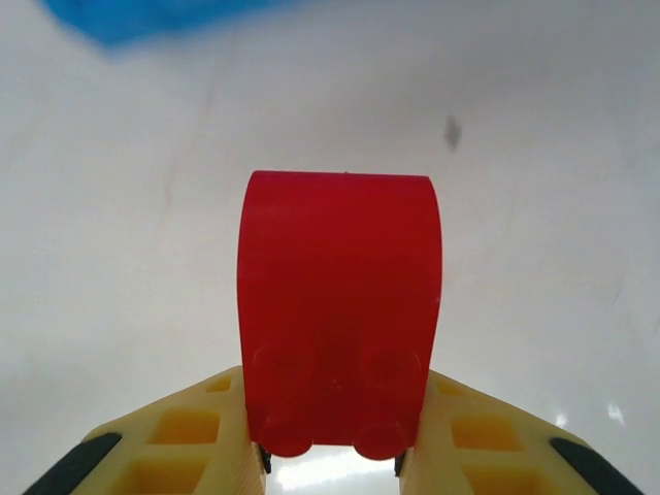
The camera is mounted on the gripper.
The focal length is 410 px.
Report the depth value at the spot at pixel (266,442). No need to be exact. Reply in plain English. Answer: The spot at pixel (266,442) appears at a camera distance of 62mm.
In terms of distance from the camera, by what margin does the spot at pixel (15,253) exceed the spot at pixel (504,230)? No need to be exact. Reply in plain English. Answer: The spot at pixel (15,253) is more remote from the camera than the spot at pixel (504,230) by 59mm.
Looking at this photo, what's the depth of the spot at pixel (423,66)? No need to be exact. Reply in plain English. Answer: By my estimate, the spot at pixel (423,66) is 212mm from the camera.
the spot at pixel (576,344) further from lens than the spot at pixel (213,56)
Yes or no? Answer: No.
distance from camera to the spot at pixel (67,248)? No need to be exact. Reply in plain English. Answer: In camera coordinates, the spot at pixel (67,248) has a depth of 258mm.
